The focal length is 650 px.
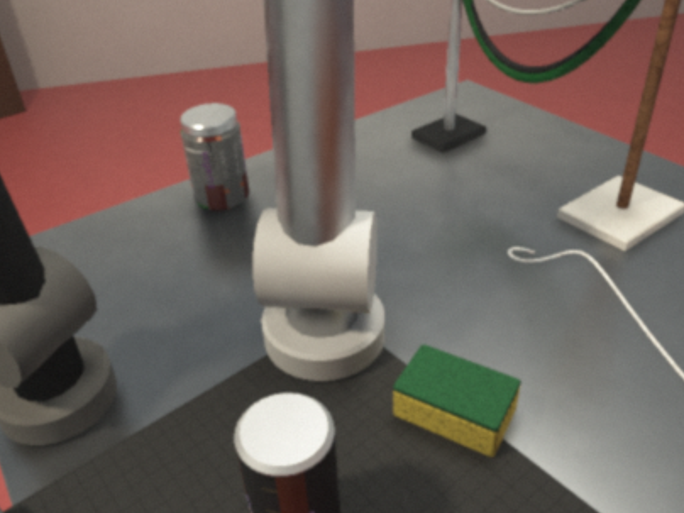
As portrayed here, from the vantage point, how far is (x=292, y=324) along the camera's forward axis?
0.631 meters

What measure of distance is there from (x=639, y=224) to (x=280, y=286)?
0.458m

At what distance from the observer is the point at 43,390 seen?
0.565 metres

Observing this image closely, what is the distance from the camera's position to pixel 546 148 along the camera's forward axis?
38.26 inches

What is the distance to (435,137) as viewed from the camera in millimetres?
982

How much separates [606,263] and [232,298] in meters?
0.423

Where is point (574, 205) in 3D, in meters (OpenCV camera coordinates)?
(0.287, -0.063, 0.820)

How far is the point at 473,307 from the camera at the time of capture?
0.701 metres

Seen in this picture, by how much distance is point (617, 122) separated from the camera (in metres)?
2.708

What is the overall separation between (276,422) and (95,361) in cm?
25.7

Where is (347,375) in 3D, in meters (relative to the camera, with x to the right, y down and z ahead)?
(0.005, 0.112, 0.621)

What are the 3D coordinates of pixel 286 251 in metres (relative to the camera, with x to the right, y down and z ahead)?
(-0.048, -0.005, 0.567)

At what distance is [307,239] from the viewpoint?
56.3cm

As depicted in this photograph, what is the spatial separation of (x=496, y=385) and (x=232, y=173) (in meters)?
0.449

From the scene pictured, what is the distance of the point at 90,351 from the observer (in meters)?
0.620

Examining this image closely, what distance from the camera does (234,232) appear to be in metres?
0.831
